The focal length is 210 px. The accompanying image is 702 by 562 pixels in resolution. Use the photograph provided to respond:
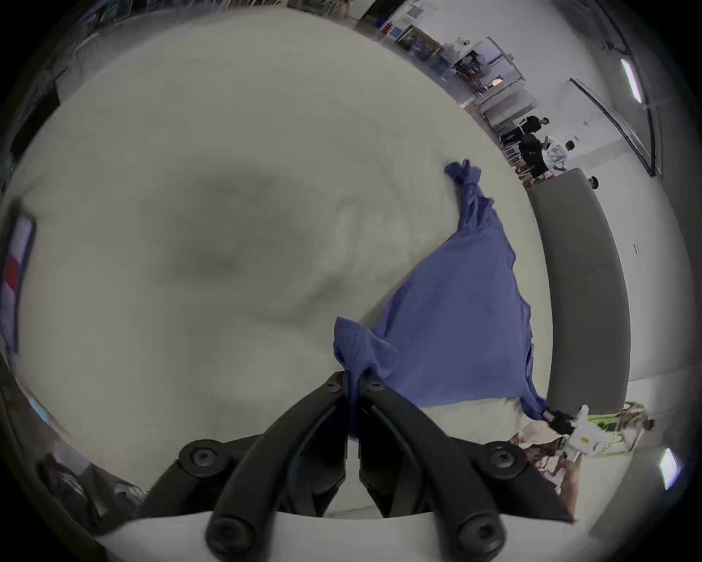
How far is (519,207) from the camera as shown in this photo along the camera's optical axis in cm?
71.8

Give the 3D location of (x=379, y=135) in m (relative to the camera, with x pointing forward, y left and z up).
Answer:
(0.289, -0.047, 0.243)

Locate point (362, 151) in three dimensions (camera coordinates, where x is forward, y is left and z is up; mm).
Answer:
(264, -16, 188)

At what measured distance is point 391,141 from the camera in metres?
0.301

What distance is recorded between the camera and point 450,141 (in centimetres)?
44.8

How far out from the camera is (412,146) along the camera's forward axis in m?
0.329

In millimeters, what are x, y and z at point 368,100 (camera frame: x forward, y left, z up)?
(306, -34, 356)

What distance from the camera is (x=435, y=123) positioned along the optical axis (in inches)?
17.15

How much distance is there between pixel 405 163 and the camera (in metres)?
0.303

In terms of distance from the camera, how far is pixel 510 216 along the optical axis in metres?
0.575

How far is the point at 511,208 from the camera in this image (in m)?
0.615

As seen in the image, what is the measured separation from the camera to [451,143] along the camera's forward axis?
447mm
